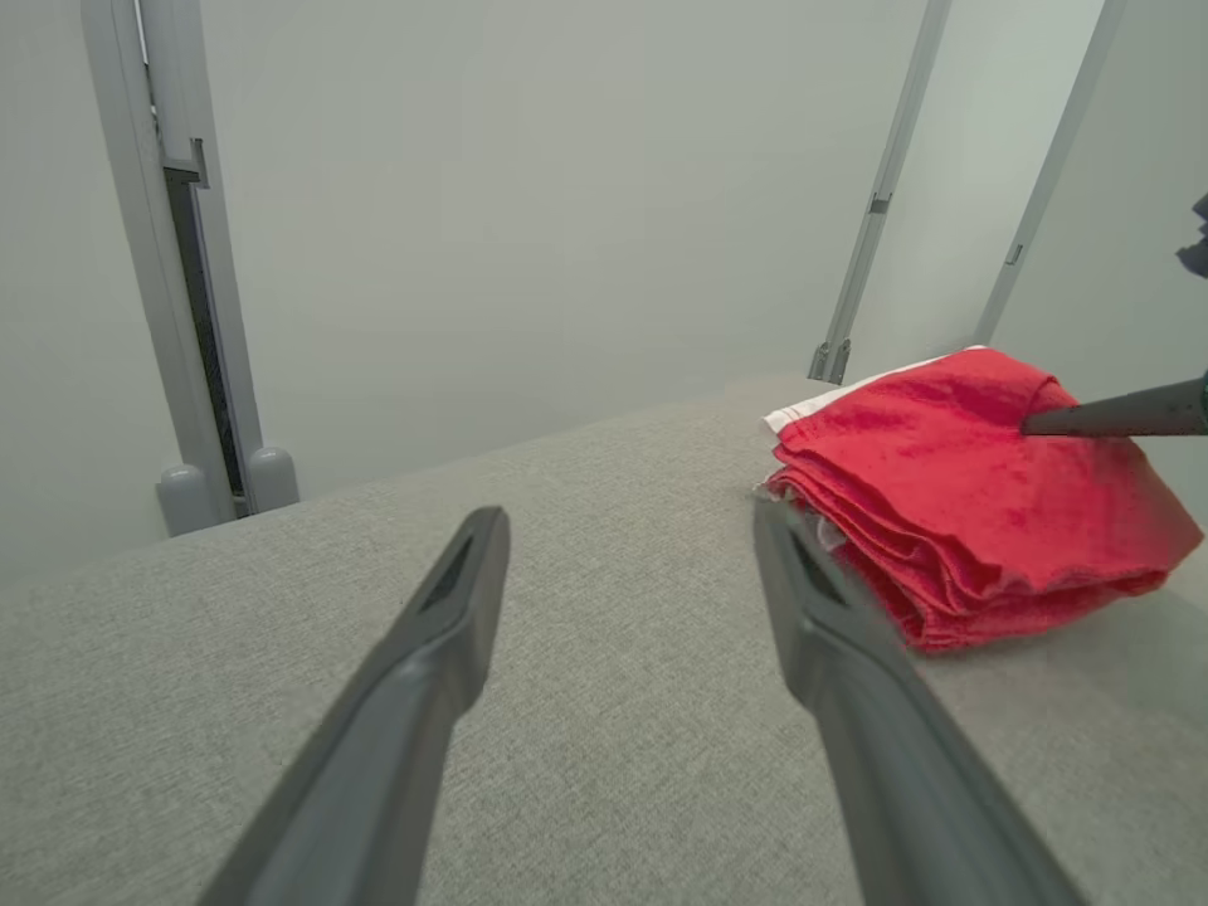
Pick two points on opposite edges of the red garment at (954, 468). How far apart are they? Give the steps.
Physical size ~ 14.7 cm
Edge pixels: (875, 380), (1085, 613)
Size in pixels = sqrt((1085 - 875)**2 + (613 - 380)**2) = 314 px
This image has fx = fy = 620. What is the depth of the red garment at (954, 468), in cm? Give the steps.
Distance from the camera = focal length * physical size / size in pixels = 620 * 14.7 / 314 = 29.0 cm
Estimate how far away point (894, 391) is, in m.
0.328
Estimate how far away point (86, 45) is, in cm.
37.2
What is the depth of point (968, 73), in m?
0.986
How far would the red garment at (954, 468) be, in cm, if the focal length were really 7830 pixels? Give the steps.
Distance from the camera = focal length * physical size / size in pixels = 7830 * 14.7 / 314 = 366.6 cm
